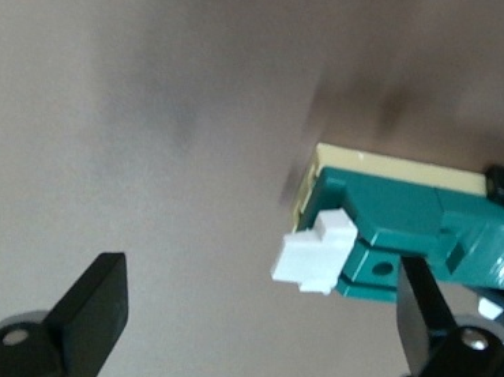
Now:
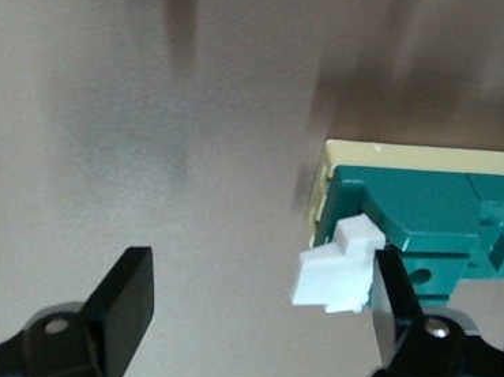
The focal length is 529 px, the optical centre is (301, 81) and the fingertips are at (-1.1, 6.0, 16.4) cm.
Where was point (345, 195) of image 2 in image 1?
[328, 192]
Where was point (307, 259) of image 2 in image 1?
[289, 241]
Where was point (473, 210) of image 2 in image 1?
[436, 219]
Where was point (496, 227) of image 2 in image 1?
[454, 236]
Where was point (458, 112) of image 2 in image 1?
[435, 132]
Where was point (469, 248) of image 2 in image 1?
[427, 251]
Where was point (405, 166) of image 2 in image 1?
[383, 174]
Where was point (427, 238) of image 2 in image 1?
[392, 237]
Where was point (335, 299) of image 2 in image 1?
[308, 280]
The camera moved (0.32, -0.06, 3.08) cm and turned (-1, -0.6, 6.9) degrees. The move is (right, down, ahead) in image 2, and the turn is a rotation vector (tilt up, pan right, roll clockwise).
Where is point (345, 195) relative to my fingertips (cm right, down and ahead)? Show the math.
Same point in image 1: (328, 192)
Lens distortion: small
Without the rotation = (328, 192) rotated by (1, 0.6, -6.9) degrees = (346, 178)
Disparity in y = 178 - 195 = -17 px
Pixels from centre = 178 - 81 = 97 px
Depth = (focal length * move down - pixels from centre * move ahead) / disparity = (529 * (-0.06) - 97 * 3.08) / (-17) = (-31.74 - 298.76) / (-17) = -330.5 / (-17) = 19.4 cm
Right of the camera = (x - centre x) * depth / focal length = (345 - 301) * 19.4 / 529 = 1.6 cm
Down from the camera = (y - centre y) * depth / focal length = (195 - 81) * 19.4 / 529 = 4.2 cm
Offset = (right, down, depth) - fingertips = (1.6, 4.2, 19.4) - (-1.1, 6.0, 16.4) = (2.7, -1.8, 3.0) cm
Between the fingers? no
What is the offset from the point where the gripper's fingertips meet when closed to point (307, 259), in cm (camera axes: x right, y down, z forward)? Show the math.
Same point in image 1: (289, 241)
Lens distortion: small
Without the rotation = (289, 241) rotated by (1, 0.6, -6.9) degrees = (313, 231)
Disparity in y = 231 - 259 = -28 px
Pixels from centre = 231 - 81 = 150 px
Depth = (focal length * move down - pixels from centre * move ahead) / disparity = (529 * (-0.06) - 150 * 3.08) / (-28) = (-31.74 - 462) / (-28) = -493.74 / (-28) = 17.6 cm
Right of the camera = (x - centre x) * depth / focal length = (307 - 301) * 17.6 / 529 = 0.2 cm
Down from the camera = (y - centre y) * depth / focal length = (259 - 81) * 17.6 / 529 = 5.9 cm
Offset = (right, down, depth) - fingertips = (0.2, 5.9, 17.6) - (-1.1, 6.0, 16.4) = (1.3, -0.1, 1.2) cm
Between the fingers? maybe
